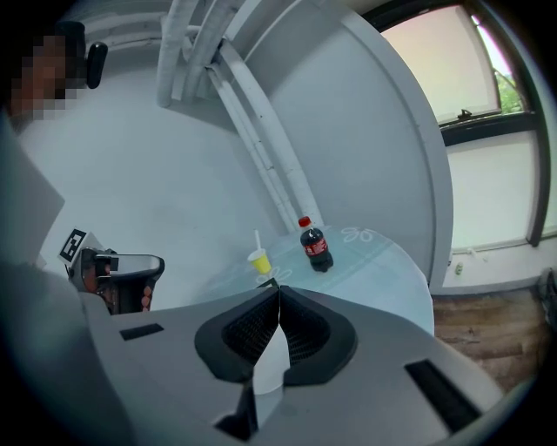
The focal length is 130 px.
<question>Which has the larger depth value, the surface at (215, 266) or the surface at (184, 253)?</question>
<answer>the surface at (215, 266)</answer>
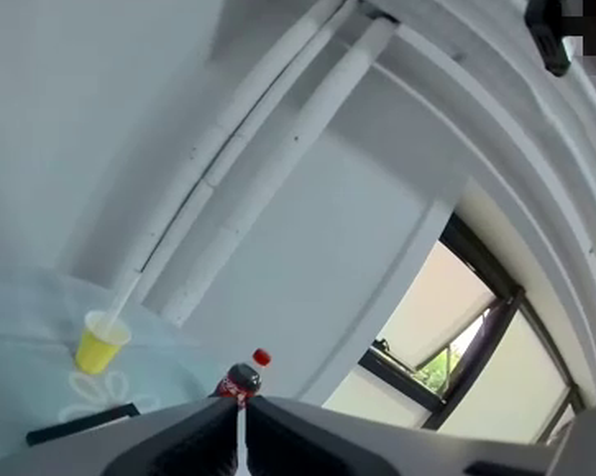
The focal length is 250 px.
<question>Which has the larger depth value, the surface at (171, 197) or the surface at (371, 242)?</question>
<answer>the surface at (371, 242)</answer>
